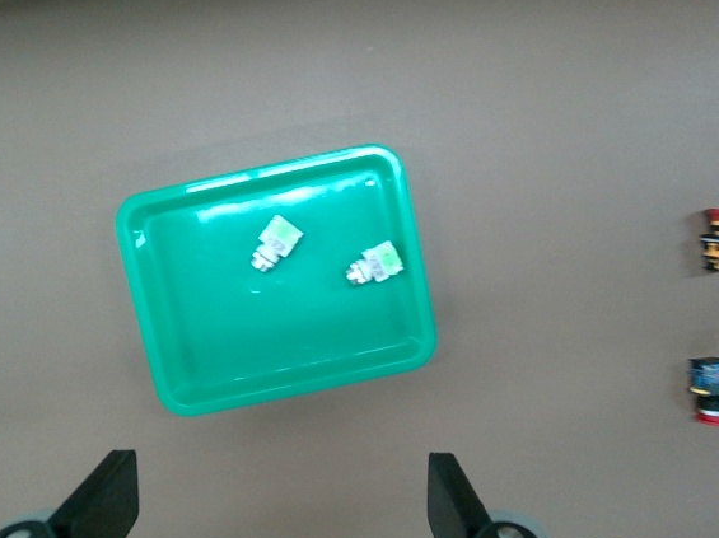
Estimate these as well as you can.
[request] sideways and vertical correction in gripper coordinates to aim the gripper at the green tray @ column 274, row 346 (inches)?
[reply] 1.6 inches to the left, 2.4 inches down.
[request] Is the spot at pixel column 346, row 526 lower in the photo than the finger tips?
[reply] Yes.
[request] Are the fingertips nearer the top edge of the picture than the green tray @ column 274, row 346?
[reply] No.
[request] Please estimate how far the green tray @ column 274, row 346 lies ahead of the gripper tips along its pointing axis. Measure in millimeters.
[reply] 432 millimeters.
